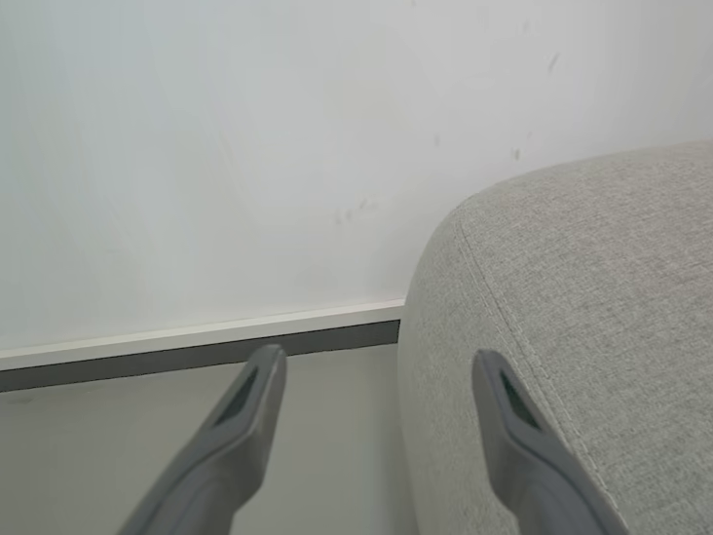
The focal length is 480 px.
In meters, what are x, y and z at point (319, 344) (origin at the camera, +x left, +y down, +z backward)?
(0.052, 0.108, -0.665)

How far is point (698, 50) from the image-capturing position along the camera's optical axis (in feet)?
1.61

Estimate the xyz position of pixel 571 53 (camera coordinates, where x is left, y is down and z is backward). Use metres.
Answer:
(-0.214, -0.213, -0.490)

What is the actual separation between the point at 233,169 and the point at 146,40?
134 millimetres

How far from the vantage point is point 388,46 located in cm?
47.9

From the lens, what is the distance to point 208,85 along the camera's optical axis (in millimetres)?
490

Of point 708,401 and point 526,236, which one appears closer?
point 708,401

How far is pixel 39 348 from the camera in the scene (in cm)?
63.5

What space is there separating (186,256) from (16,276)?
0.664 feet

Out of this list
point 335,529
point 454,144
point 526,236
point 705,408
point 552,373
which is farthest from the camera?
point 454,144

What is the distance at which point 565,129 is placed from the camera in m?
0.53

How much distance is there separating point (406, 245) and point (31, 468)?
0.52m

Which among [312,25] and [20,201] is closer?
[312,25]

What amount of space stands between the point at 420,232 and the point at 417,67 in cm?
17.9

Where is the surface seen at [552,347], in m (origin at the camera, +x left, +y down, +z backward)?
(-0.076, 0.031, -0.179)

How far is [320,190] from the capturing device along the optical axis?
0.55 metres

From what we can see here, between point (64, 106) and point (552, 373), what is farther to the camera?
point (64, 106)

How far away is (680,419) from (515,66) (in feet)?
1.44

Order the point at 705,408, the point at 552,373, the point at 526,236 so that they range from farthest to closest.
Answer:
the point at 526,236
the point at 552,373
the point at 705,408

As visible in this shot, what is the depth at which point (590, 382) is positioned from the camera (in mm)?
159

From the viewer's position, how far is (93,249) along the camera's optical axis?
0.57 m

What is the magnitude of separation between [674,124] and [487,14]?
253mm

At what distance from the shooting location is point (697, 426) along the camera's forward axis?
0.13m
